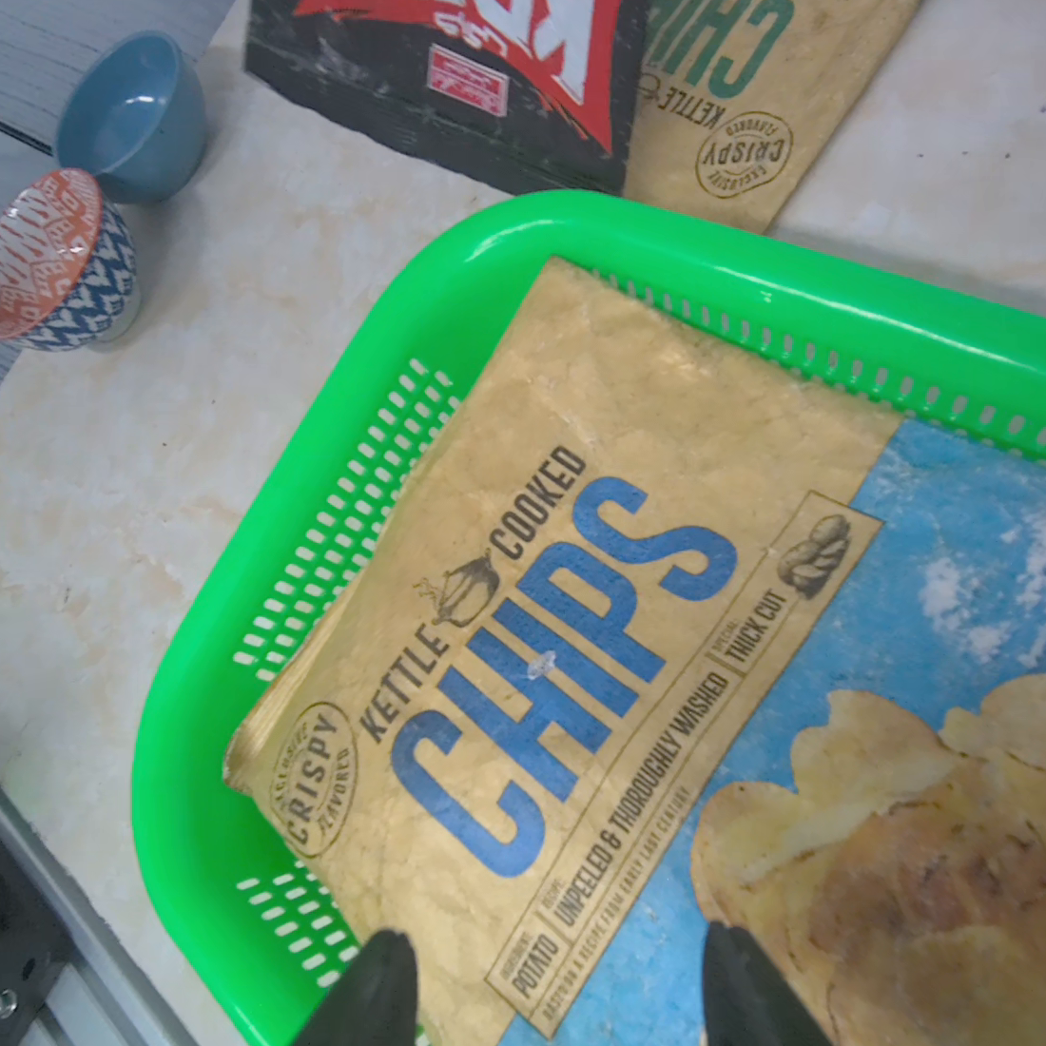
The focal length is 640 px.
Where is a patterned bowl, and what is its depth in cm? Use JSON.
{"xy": [50, 295], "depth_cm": 41.5}
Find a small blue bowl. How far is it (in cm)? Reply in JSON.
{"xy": [120, 117], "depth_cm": 46.4}
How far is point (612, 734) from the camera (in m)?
0.166
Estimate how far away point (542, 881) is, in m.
0.165
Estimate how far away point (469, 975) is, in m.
0.167
